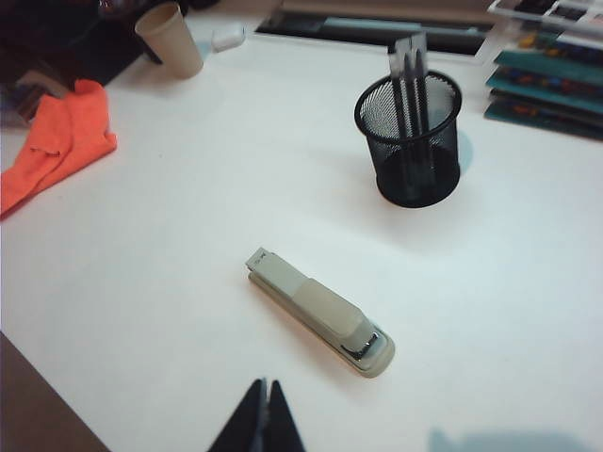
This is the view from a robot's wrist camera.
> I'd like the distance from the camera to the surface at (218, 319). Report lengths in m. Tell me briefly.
Maybe 0.420m.
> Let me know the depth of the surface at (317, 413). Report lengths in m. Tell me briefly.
Roughly 0.342m.
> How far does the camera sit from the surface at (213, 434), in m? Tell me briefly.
The surface at (213, 434) sits about 0.359m away.
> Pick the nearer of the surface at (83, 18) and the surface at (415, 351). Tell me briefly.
Closer: the surface at (415, 351)
